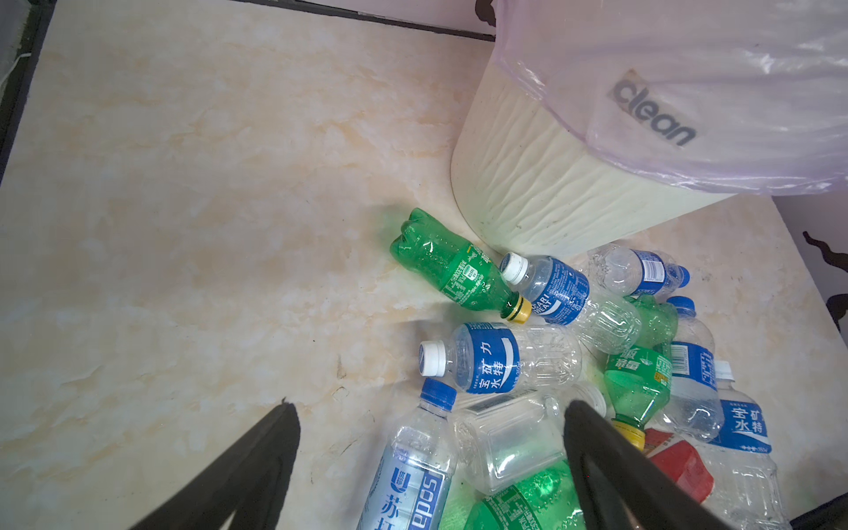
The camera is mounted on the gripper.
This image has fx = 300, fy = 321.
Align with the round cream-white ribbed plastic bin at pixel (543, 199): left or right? right
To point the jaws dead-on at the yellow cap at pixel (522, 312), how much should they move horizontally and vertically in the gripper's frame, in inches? right 4 and down 4
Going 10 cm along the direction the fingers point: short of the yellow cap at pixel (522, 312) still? Yes.
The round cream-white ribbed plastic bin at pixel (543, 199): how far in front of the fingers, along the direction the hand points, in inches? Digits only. 7
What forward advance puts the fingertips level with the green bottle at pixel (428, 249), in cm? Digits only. 21
